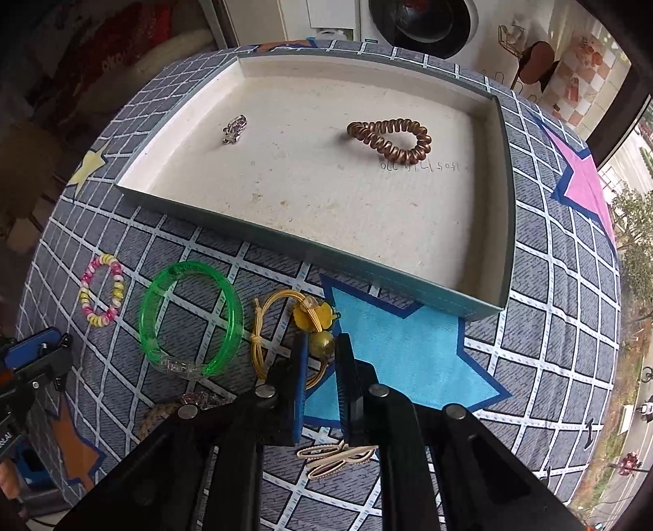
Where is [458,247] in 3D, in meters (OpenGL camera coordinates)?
(0.082, 0.012, -0.144)

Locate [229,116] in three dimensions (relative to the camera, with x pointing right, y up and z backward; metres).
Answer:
(-0.094, 0.150, -0.208)

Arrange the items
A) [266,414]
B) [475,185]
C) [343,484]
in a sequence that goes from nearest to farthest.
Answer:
[266,414], [343,484], [475,185]

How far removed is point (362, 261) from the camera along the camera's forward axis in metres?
0.113

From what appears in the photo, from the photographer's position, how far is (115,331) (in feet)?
0.471

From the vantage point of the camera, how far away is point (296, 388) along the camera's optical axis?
7.9cm

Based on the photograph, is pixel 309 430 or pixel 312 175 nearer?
pixel 309 430

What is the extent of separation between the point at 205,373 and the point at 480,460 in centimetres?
13.2

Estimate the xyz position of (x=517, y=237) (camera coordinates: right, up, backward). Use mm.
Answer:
(140, 22, -147)

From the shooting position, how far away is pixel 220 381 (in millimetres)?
129

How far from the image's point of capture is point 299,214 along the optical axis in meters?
0.159

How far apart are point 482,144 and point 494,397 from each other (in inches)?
7.83

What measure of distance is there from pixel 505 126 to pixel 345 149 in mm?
134

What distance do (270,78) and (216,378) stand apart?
30.1cm

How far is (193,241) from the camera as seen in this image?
163 millimetres

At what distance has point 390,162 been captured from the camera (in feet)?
0.550

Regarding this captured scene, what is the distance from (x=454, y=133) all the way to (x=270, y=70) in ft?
0.692

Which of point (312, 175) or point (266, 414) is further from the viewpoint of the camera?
point (312, 175)

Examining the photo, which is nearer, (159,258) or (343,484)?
(343,484)

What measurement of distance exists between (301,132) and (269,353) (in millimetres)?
166

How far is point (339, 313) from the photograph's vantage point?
13.8 cm

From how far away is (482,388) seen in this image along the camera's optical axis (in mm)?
116

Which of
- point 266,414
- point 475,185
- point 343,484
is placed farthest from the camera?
point 475,185
